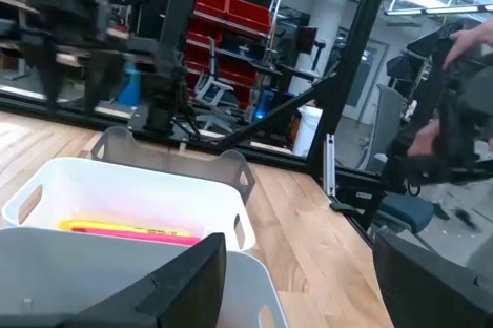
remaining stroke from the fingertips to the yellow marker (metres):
0.248
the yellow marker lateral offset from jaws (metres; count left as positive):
+0.191
